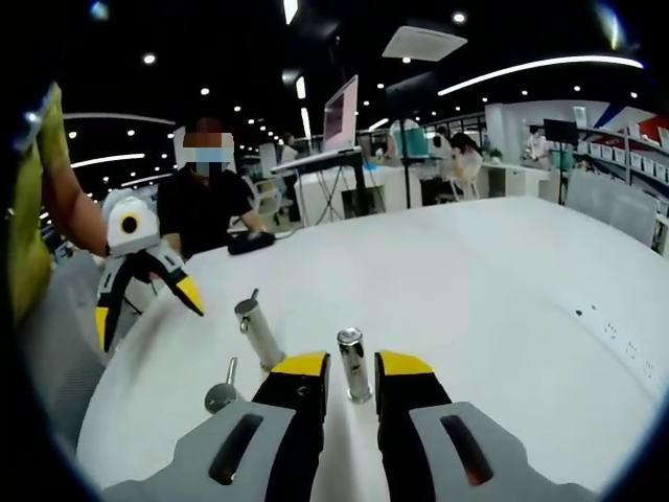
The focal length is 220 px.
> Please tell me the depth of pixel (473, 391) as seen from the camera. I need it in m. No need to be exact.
Its depth is about 0.11 metres.
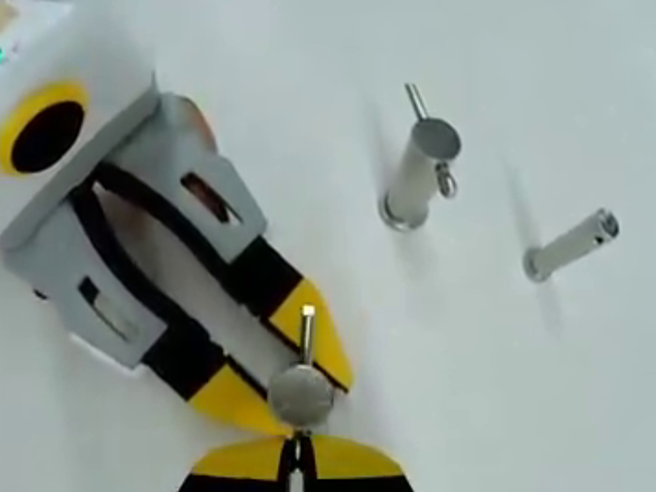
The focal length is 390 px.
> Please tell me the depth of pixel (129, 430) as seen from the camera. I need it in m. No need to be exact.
Its depth is about 0.15 metres.
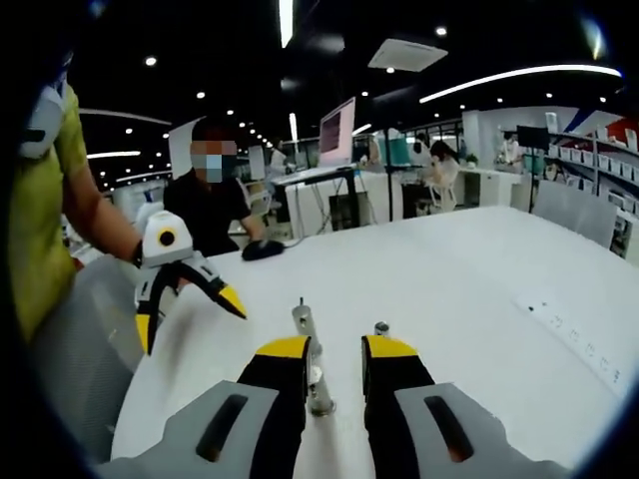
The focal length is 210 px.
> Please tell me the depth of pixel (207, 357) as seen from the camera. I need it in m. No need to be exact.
Its depth is about 0.21 metres.
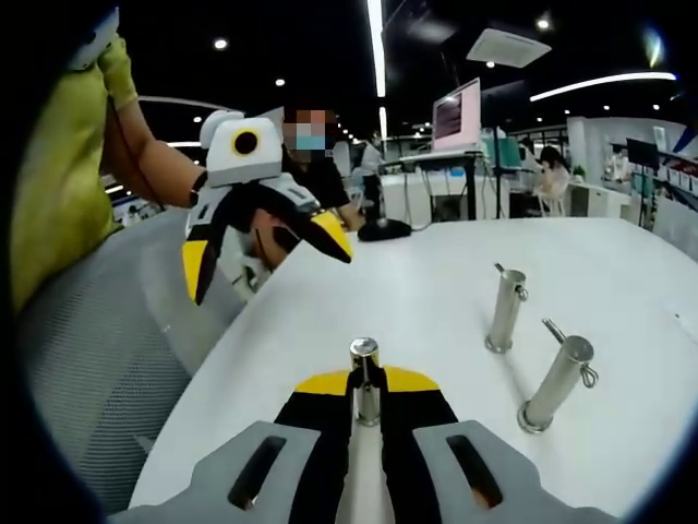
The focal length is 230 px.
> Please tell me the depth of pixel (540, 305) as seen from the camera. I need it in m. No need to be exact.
Its depth is about 0.19 metres.
